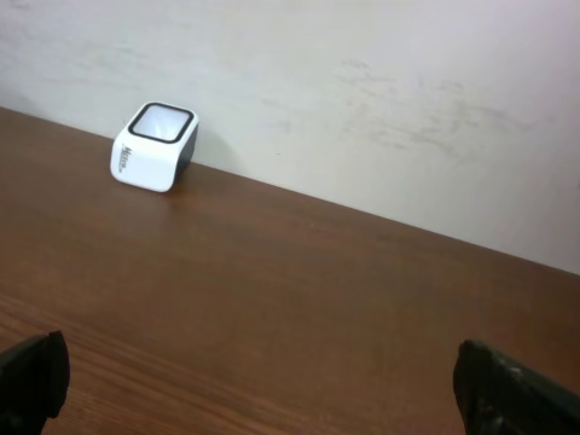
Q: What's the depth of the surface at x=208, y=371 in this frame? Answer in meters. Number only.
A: 0.299
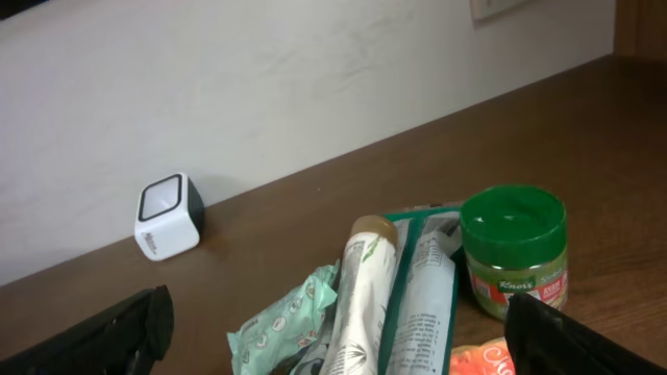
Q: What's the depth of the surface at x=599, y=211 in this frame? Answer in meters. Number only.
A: 0.315
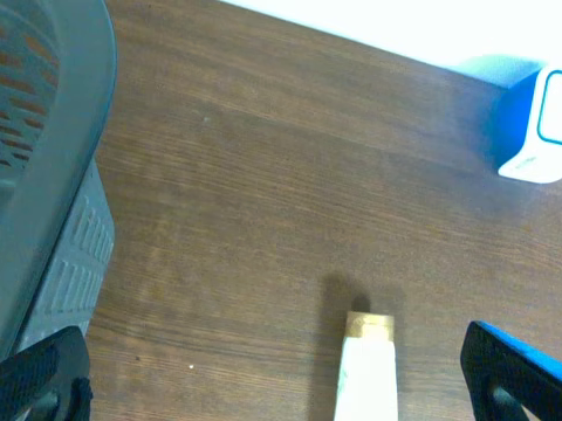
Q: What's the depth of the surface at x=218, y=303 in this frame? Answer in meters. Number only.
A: 0.390
